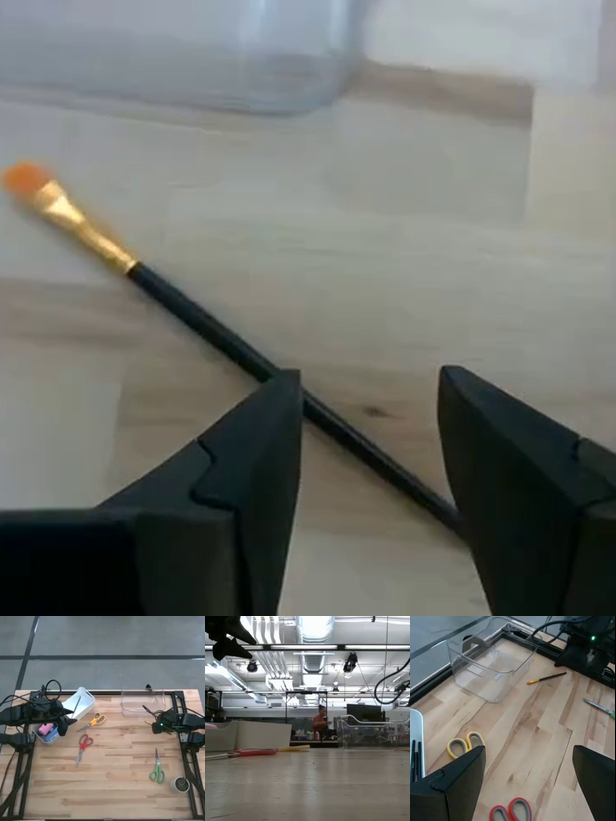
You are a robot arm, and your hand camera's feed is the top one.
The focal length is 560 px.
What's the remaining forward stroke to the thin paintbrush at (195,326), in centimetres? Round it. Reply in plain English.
Looking down the gripper's axis, the fingertips are behind the thin paintbrush at (195,326) by 5 cm.
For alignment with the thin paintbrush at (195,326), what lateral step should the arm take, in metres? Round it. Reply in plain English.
The lateral offset of the thin paintbrush at (195,326) from the gripper fingertips is 0.05 m left.
